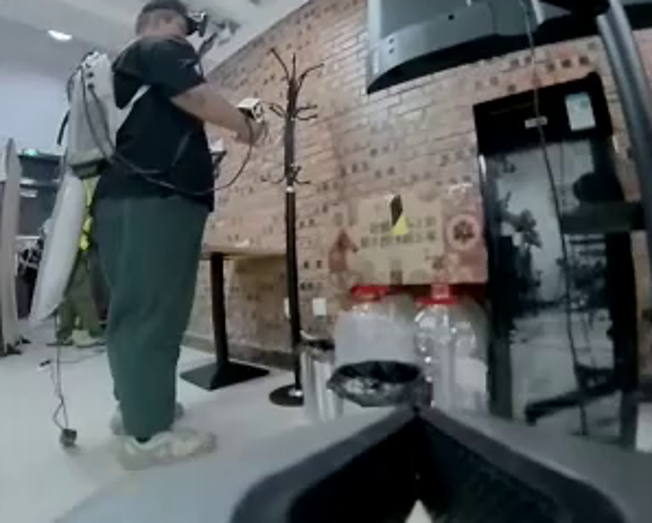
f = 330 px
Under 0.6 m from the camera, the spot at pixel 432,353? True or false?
False
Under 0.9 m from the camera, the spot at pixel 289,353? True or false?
False
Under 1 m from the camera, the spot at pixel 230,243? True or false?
False
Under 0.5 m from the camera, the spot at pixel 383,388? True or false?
False
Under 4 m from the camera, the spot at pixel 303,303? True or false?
True
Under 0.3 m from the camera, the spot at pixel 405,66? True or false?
False
